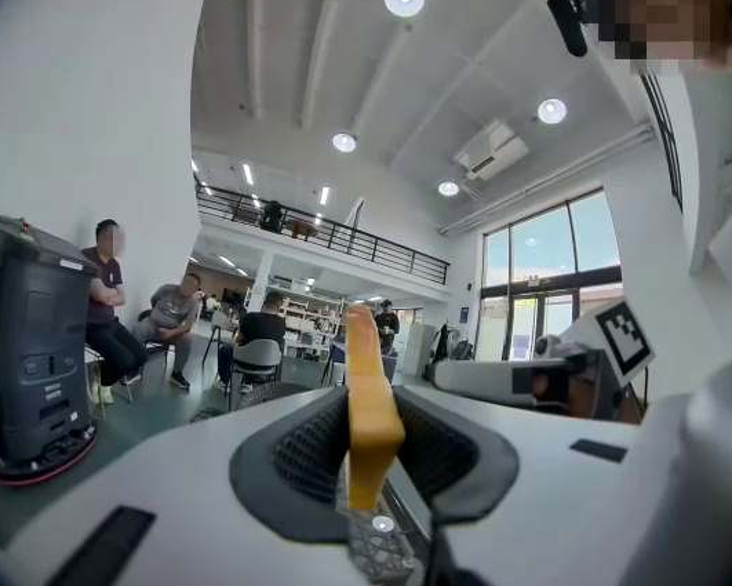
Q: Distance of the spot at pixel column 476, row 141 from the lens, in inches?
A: About 147.3 in
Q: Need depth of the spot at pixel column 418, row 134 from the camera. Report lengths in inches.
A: About 176.1 in
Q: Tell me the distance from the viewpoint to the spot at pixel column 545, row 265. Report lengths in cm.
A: About 384.2 cm
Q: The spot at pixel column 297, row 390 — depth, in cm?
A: About 110.4 cm
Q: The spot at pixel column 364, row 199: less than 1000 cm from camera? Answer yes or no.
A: Yes
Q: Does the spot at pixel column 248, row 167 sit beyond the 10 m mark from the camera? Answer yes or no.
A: No
